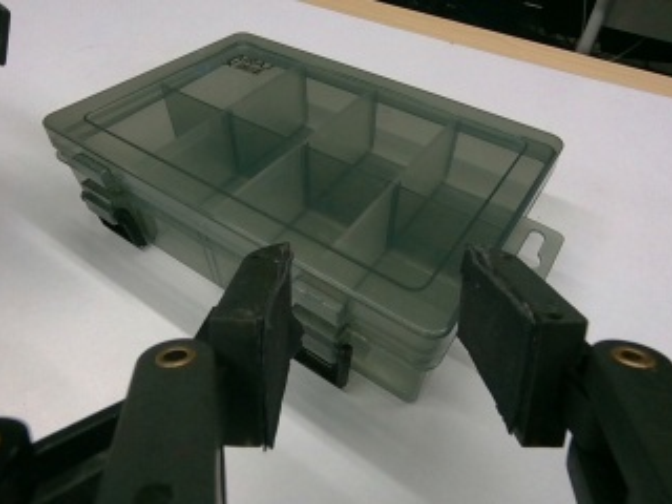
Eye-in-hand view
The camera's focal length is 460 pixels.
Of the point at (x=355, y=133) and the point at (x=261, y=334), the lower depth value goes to the point at (x=261, y=334).
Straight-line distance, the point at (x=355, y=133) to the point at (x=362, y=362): thirteen centimetres.
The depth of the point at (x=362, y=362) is seventeen centimetres.
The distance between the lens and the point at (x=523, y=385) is seven centimetres.
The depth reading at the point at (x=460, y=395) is seventeen centimetres.
